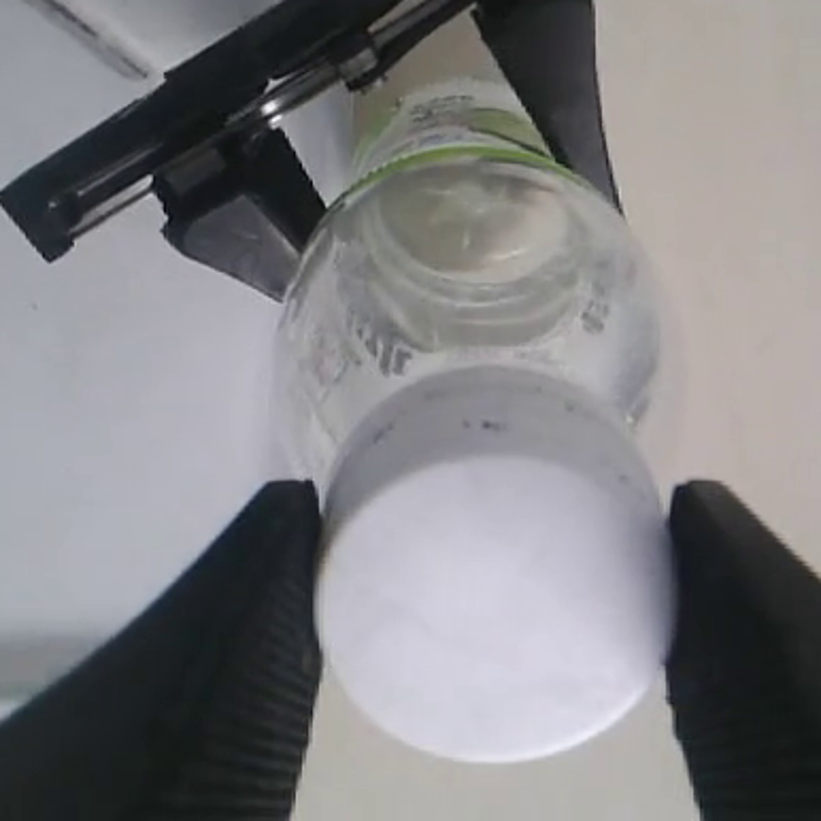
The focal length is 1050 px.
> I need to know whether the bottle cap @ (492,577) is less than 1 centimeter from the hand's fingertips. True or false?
False.
